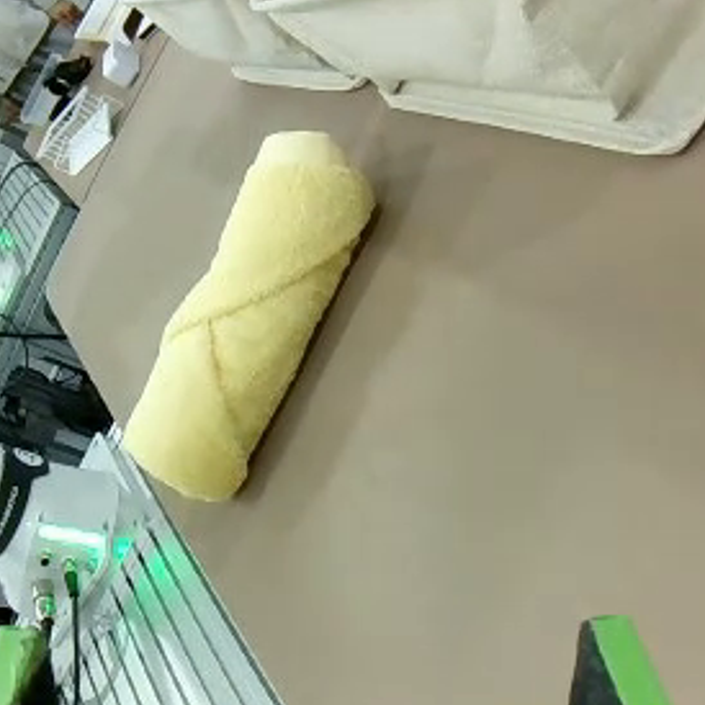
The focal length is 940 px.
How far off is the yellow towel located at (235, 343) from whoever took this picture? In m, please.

0.531 meters

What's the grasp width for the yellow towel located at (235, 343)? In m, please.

0.075 meters

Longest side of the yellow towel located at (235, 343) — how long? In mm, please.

218 millimeters

